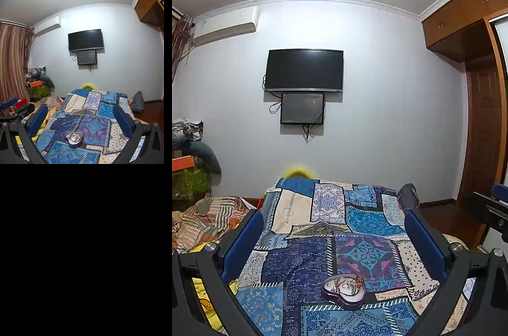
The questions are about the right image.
<question>Ranking the purple heart-shaped jewelry box at (x=343, y=290) and the spot at (x=284, y=99) by distance from the camera, which comes out farther?</question>
<answer>The spot at (x=284, y=99)</answer>
<question>How far does the patchwork bedspread at (x=305, y=261) lie from the point of view of this shot? Measure in m. No need to be exact.</question>
<answer>About 0.4m</answer>
<question>If I'm looking through this camera, how far away is the TV at (x=303, y=70)? Measure in m. No need to be exact.</question>
<answer>About 1.4m</answer>
<question>What depth would a depth sensor at the camera report for the spot at (x=360, y=176)? Measure in m. No need to be exact.</question>
<answer>About 1.8m</answer>
<question>nearer the camera? the spot at (x=349, y=29) or the spot at (x=377, y=298)</question>
<answer>The spot at (x=377, y=298)</answer>
<question>Identify whichever of the spot at (x=386, y=272) and the spot at (x=401, y=55) lies farther from the camera.</question>
<answer>The spot at (x=401, y=55)</answer>
